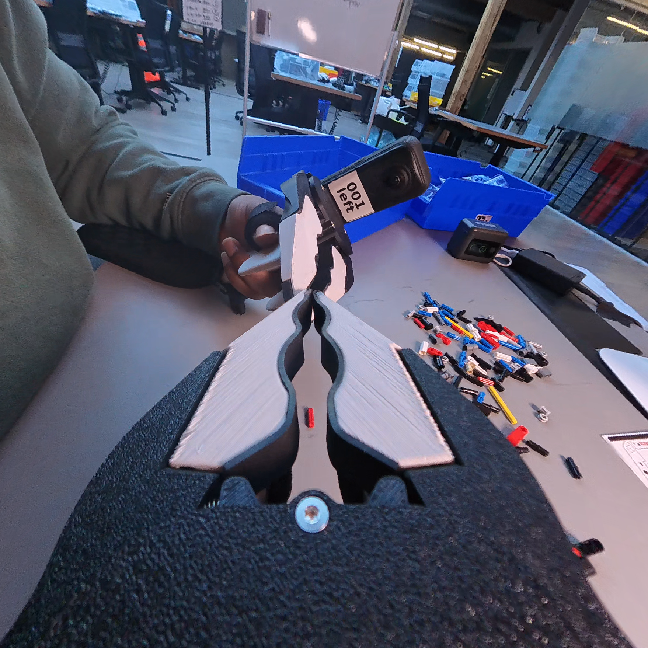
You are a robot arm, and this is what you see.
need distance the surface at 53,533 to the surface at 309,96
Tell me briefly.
The surface at 309,96 lies at a distance from the surface at 53,533 of about 324.2 centimeters.
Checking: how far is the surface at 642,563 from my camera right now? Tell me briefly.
Measured from the camera, the surface at 642,563 is 20.5 centimeters away.
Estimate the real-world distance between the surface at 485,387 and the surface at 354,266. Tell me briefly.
The estimated distance from the surface at 354,266 to the surface at 485,387 is 22.7 centimeters.
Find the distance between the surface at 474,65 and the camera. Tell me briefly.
From the viewpoint of this photo, the surface at 474,65 is 438.5 centimeters away.
